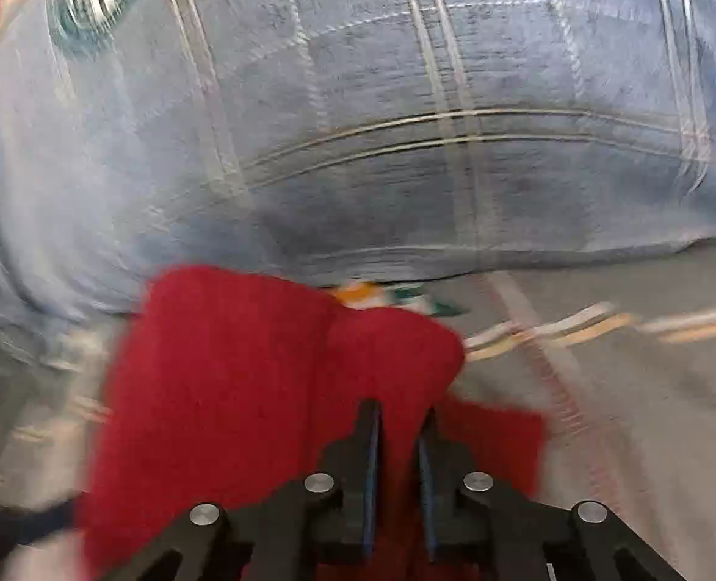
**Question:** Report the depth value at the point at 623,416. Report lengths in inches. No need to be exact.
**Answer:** around 5 in

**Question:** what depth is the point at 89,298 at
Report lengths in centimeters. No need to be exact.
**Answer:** around 34 cm

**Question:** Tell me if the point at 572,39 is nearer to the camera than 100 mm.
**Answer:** nope

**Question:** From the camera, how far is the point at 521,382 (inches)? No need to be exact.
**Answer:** around 7 in

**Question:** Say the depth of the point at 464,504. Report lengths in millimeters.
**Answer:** around 72 mm

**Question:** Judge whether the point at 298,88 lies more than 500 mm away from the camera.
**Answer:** nope

